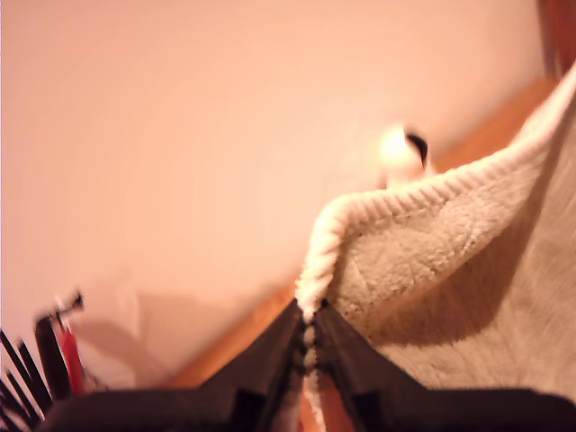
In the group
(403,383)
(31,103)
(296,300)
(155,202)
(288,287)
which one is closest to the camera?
(403,383)

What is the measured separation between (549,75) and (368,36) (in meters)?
0.379

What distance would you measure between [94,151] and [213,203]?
0.539 ft

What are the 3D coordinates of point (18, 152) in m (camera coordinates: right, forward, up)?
(-0.309, 0.453, 0.079)

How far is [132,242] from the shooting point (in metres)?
0.550

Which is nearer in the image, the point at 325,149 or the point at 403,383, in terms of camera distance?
the point at 403,383

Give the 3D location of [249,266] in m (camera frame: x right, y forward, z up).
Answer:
(-0.077, 0.647, -0.069)

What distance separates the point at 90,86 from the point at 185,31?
4.97 inches

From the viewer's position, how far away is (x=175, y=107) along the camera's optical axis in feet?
1.665

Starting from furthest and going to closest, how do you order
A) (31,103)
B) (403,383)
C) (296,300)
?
(31,103) → (296,300) → (403,383)

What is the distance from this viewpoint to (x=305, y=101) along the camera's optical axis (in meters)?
0.580

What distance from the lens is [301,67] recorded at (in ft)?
1.830

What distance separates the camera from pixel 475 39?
669 millimetres

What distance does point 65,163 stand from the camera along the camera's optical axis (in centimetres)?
47.8

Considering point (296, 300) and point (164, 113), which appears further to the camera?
point (164, 113)

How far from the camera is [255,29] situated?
1.678ft

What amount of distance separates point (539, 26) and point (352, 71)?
0.391 metres

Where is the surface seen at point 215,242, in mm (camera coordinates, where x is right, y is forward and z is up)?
(-122, 605, -28)

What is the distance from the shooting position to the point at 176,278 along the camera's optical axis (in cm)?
60.0

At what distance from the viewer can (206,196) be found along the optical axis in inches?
22.47

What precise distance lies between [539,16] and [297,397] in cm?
84.1

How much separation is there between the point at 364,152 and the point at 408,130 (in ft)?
0.260

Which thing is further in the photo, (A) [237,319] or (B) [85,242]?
(A) [237,319]
